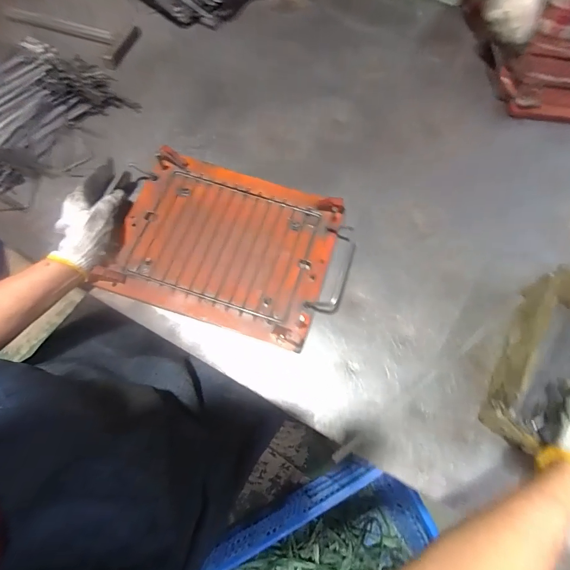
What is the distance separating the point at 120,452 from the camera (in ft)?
0.987

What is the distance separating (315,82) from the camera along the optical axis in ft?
2.180

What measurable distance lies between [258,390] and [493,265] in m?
0.406

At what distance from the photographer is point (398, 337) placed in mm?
497

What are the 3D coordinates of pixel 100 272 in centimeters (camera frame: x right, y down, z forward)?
(-25.0, -1.6, 47.9)

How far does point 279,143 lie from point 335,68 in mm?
212

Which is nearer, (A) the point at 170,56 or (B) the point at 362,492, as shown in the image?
(A) the point at 170,56

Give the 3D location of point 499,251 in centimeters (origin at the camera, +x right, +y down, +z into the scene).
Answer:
(34.2, -5.3, 56.4)

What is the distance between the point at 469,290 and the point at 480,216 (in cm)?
14.0

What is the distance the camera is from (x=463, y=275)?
0.542 metres

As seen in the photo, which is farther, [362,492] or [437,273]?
[362,492]

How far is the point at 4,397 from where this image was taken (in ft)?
0.888

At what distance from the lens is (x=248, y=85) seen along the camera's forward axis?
66.2cm

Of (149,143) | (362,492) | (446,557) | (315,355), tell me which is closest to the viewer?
(446,557)

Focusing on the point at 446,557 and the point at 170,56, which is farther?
the point at 170,56

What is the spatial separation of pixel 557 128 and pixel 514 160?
0.451ft

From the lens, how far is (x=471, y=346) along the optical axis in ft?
1.599

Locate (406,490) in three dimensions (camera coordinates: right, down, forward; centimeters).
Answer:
(31.3, 52.7, 91.0)

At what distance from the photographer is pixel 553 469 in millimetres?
315

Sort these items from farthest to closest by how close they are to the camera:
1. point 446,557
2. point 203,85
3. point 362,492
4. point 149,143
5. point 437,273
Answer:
point 362,492, point 203,85, point 149,143, point 437,273, point 446,557

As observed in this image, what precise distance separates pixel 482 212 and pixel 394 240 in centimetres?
16.6

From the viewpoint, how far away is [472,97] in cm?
67.8

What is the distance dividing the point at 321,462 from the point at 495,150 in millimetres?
961
